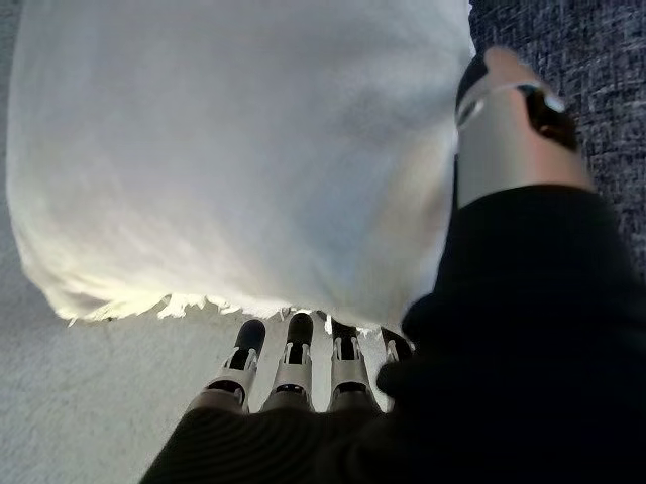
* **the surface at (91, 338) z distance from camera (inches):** 11
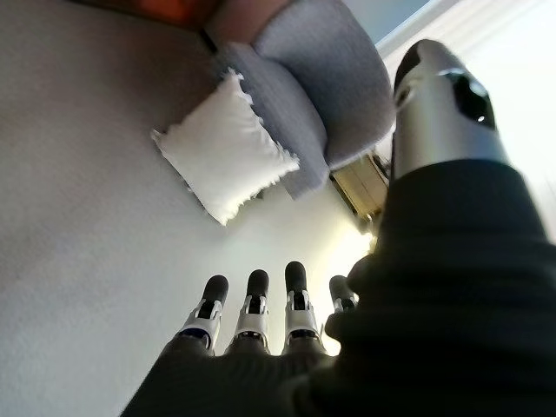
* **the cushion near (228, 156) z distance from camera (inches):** 34
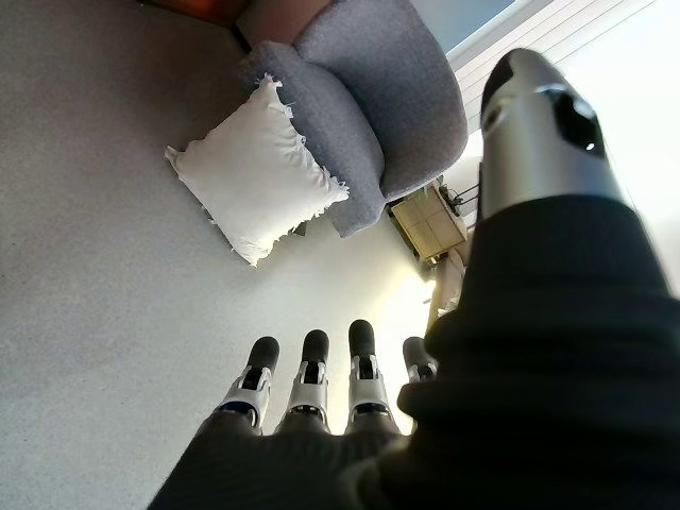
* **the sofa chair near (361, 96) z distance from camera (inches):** 52
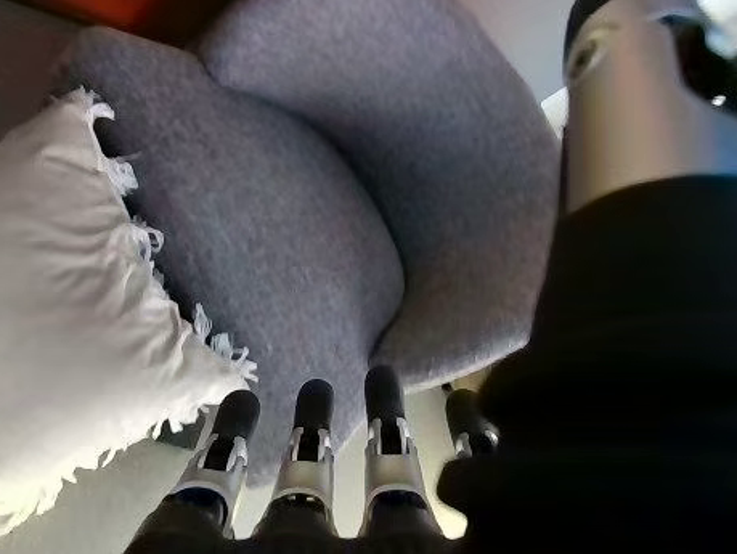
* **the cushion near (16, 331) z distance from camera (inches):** 17
